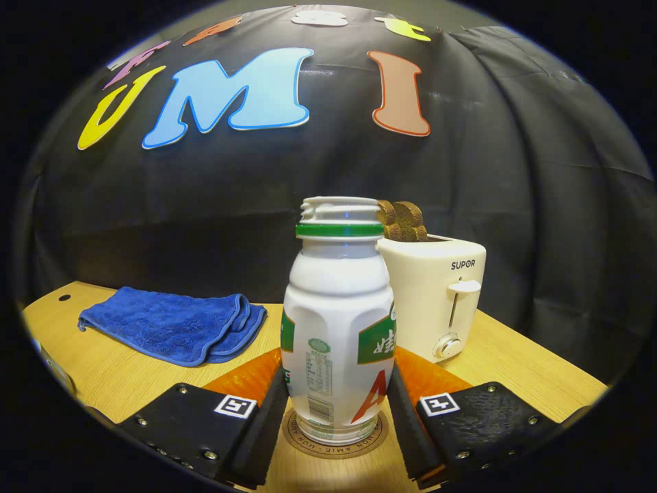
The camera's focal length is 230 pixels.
camera to the point at (224,148) distance pls
Use a full sentence. Answer: In this image, the depth of the point at (224,148) is roughly 34 cm.
Can you tell if the point at (499,224) is more than 20 cm away from the camera? Answer: yes
How far is the point at (194,159) to the point at (499,224)? Use a full sentence. Answer: The vector from the point at (194,159) to the point at (499,224) has a length of 71 cm.
Between the point at (377,163) and the point at (227,309), which is nearer the lens? Use a full sentence. Answer: Depth-wise, of the point at (227,309) and the point at (377,163), the nearer is the point at (227,309).
Estimate depth: the point at (263,107). Tell me briefly. Answer: The depth of the point at (263,107) is 33 cm.
From where this photo was taken, how far away is the point at (194,159)? Tell me briefly. Answer: The depth of the point at (194,159) is 33 cm.
I want to know how far the point at (306,218) is from the camera. Use a full sentence. Answer: The point at (306,218) appears at a camera distance of 9 cm.
